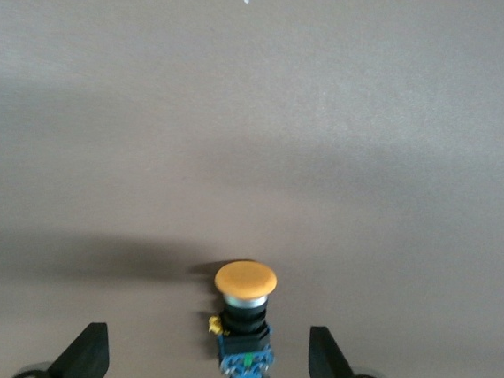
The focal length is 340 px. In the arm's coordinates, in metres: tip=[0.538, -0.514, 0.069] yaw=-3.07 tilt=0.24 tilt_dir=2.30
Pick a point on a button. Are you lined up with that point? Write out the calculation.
Button: at (245, 322)
Where the gripper would land: (199, 277)
Offset right in the picture ≈ 0.027 m
Offset up in the picture ≈ -0.021 m
Picture right, in the arm's axes = (cos(yaw), sin(yaw)) = (cos(-3.07), sin(-3.07)) = (-0.997, -0.072)
Picture up, in the arm's axes = (-sin(yaw), cos(yaw)) = (0.072, -0.997)
Move = offset right × picture right + offset up × picture up = 0.027 × (-0.997, -0.072) + (-0.021) × (0.072, -0.997) = (-0.028, 0.019) m
Target = tip + move = (0.538, -0.514) + (-0.028, 0.019) = (0.510, -0.495) m
Length of the move = √((-0.028)² + 0.019²) = 0.034 m
Lined up (within 0.02 m)? 0.034 ≥ 0.02, so no
